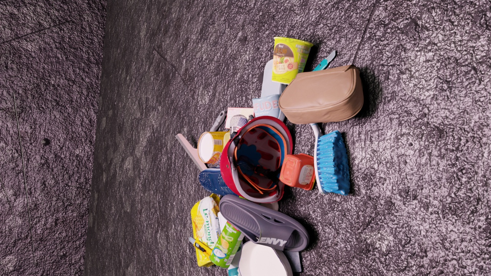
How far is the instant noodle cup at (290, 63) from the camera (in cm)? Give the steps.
Edge pixels: (288, 37), (288, 84)
True span parallel to the image plane ≈ 13.2 cm
Span in pixels = 84 - 37 = 47 px
Focal length ≈ 350 px
Distance from the camera = focal length · true span / span in pixels = 350 · 13.2 / 47 = 98.3 cm
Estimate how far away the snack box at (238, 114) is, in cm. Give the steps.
Edge pixels: (226, 113), (253, 113)
True span parallel to the image plane ≈ 9.3 cm
Span in pixels = 253 - 226 = 27 px
Distance from the camera = focal length · true span / span in pixels = 350 · 9.3 / 27 = 120.6 cm
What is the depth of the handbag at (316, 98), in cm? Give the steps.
Edge pixels: (279, 103), (362, 90)
True span parallel to the image plane ≈ 21.0 cm
Span in pixels = √((362 - 279)² + (103 - 90)²) = 84 px
Distance from the camera = focal length · true span / span in pixels = 350 · 21.0 / 84 = 87.5 cm
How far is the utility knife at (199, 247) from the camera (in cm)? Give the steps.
Edge pixels: (189, 237), (210, 254)
True span parallel to the image plane ≈ 9.4 cm
Span in pixels = √((210 - 189)² + (254 - 237)²) = 27 px
Distance from the camera = focal length · true span / span in pixels = 350 · 9.4 / 27 = 121.9 cm
